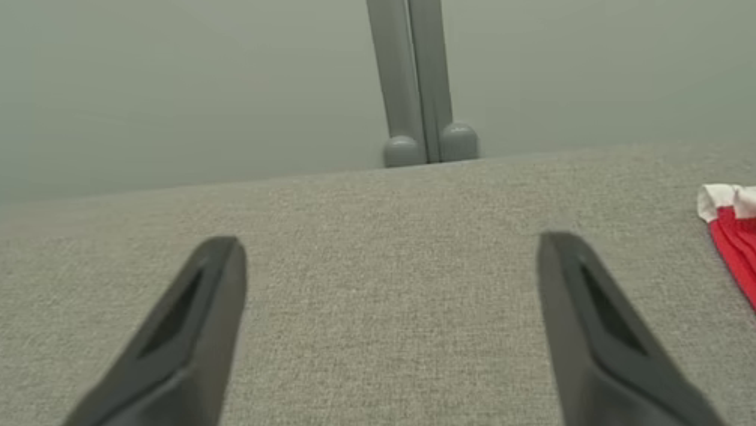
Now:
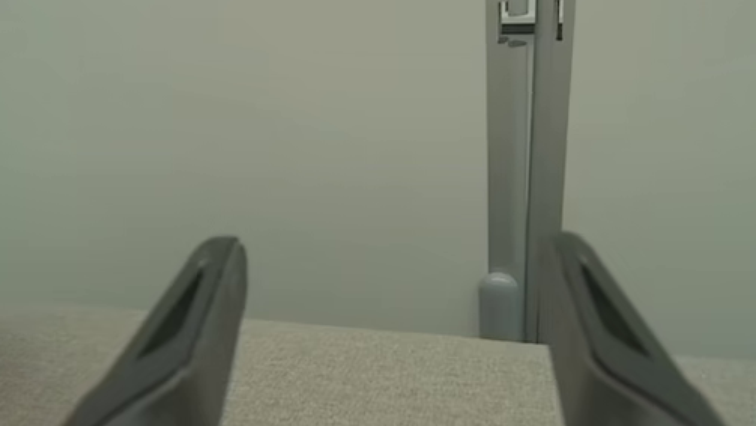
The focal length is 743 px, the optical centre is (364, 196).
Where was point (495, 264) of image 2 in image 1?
[393, 120]
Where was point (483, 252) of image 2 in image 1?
[381, 117]
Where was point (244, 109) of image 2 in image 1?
[135, 12]
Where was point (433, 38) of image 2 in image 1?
out of view
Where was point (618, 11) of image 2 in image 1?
out of view
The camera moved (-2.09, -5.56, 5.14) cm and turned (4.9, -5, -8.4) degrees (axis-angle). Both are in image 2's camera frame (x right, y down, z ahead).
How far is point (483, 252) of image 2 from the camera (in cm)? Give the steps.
In image 1: (381, 117)
Lens distortion: small
Corrected for the turn = (381, 117) rotated by (-4.9, 5, 8.4) degrees = (452, 188)
Shift in y = 188 − 252 = -64 px
Pixels from centre = 188 − 196 = -8 px
Depth = (focal length × move down − pixels from centre × move ahead) / shift = (743 × (-5.56) − (-8) × 5.14) / (-64) = (-4131.08 − (-41.12)) / (-64) = -4089.96 / (-64) = 63.9 cm
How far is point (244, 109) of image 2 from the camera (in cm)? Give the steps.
In image 1: (135, 12)
Lens distortion: small
Corrected for the turn = (135, 12) rotated by (-4.9, 5, 8.4) degrees = (231, 56)
Shift in y = 56 − 109 = -53 px
Pixels from centre = 56 − 196 = -140 px
Depth = (focal length × move down − pixels from centre × move ahead) / shift = (743 × (-5.56) − (-140) × 5.14) / (-53) = (-4131.08 − (-719.6)) / (-53) = -3411.48 / (-53) = 64.4 cm
